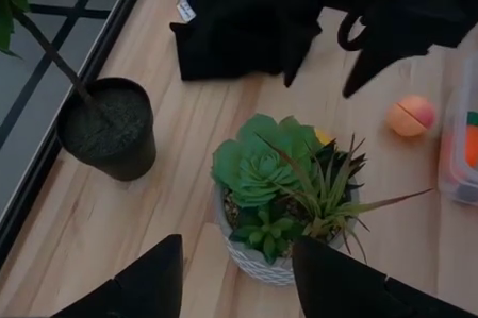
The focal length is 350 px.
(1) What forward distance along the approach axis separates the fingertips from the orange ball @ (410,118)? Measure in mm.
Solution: 337 mm
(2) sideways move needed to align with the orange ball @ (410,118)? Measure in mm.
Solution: Right: 240 mm
